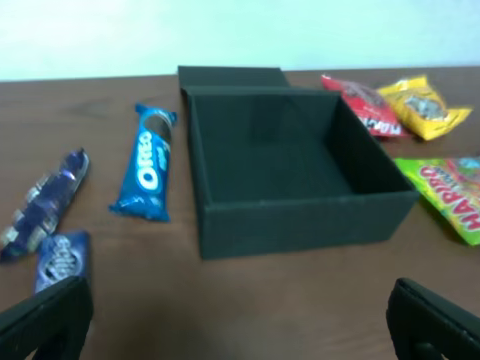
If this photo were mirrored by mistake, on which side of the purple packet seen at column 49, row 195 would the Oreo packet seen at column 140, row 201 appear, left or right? Left
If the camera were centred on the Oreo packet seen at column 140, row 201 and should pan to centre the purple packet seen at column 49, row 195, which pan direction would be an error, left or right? Right
